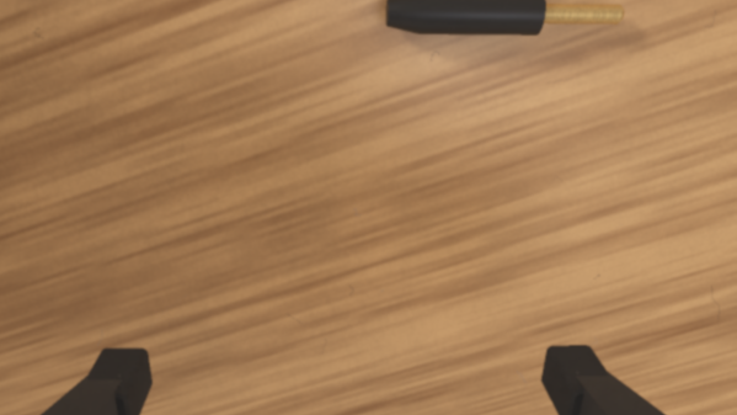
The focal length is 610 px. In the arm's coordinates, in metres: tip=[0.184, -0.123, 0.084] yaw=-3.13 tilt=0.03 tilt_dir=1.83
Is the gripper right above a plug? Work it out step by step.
Plug: pixel (489, 12)
Spot straight below the gripper: (341, 250)
Gap right in the picture ≈ 0.030 m
Gap up in the picture ≈ 0.061 m
Picture right, in the arm's axes = (cos(yaw), sin(yaw)) = (cos(-3.13), sin(-3.13)) = (-1.000, -0.012)
Picture up, in the arm's axes = (-sin(yaw), cos(yaw)) = (0.012, -1.000)
Move = gap right × picture right + gap up × picture up = 0.030 × (-1.000, -0.012) + 0.061 × (0.012, -1.000) = (-0.029, -0.061) m
New position = tip + move = (0.184, -0.123) + (-0.029, -0.061) = (0.155, -0.184) m
Distance to move = √((-0.029)² + (-0.061)²) = 0.068 m
Lined up (within 0.02 m)? 0.068 ≥ 0.02, so no
